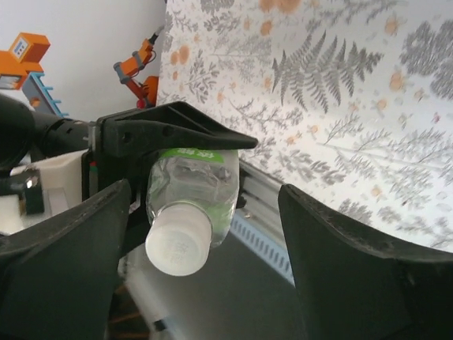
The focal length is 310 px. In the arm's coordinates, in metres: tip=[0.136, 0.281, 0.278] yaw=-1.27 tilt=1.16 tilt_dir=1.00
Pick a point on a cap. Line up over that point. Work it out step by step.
Cap: at (178, 239)
Spot straight below the gripper: (434, 156)
Gap right in the image ≈ -0.007 m
Gap up in the image ≈ -0.025 m
Image right, in the arm's axes = (cos(yaw), sin(yaw)) = (cos(-1.27), sin(-1.27)) = (0.296, -0.955)
Image up, in the arm's axes = (-sin(yaw), cos(yaw)) = (0.955, 0.296)
Move = gap right × image right + gap up × image up = -0.007 × (0.296, -0.955) + (-0.025) × (0.955, 0.296) = (-0.026, -0.001) m
New position = tip + move = (0.136, 0.281) + (-0.026, -0.001) = (0.110, 0.280) m
Length of the move = √((-0.026)² + (-0.001)²) = 0.026 m
Lined up before the move (within 0.02 m)? 0.026 ≥ 0.02, so no
